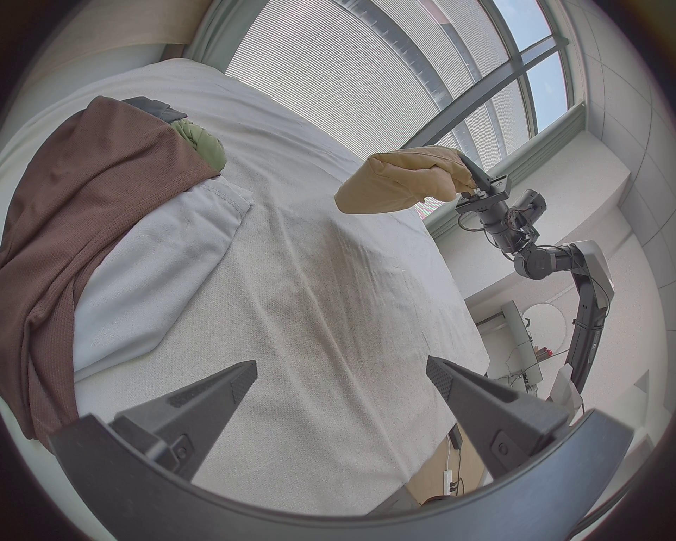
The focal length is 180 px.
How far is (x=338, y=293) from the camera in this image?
0.308 metres

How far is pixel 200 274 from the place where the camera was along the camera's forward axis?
164mm

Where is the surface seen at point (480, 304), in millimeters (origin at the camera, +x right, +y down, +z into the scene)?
(1844, 424, 1969)

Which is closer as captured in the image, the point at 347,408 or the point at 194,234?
the point at 194,234

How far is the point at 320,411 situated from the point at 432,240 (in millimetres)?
1396

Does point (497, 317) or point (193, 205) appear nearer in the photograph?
point (193, 205)

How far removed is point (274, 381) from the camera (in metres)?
0.167

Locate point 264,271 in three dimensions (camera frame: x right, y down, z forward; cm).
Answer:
(-9.8, -0.1, 23.3)

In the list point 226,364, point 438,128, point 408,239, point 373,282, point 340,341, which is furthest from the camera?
point 438,128

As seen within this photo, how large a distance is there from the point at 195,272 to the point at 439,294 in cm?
76.4

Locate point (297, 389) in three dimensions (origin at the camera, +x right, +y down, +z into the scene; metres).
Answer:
(-0.044, 0.130, 0.178)

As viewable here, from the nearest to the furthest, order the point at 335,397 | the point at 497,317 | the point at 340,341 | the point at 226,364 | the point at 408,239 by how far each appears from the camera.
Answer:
1. the point at 226,364
2. the point at 335,397
3. the point at 340,341
4. the point at 408,239
5. the point at 497,317

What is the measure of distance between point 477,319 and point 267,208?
2675mm

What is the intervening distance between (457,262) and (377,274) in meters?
1.864

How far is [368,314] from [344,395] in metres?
0.154

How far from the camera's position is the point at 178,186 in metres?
0.153

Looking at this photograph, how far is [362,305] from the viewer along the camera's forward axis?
33.2 cm

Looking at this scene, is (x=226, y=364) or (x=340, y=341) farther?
(x=340, y=341)

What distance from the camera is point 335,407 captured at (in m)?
0.192

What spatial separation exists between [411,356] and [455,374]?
32.9 centimetres

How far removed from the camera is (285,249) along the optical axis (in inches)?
10.89

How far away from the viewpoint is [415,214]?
1.342 meters

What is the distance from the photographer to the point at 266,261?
0.243m
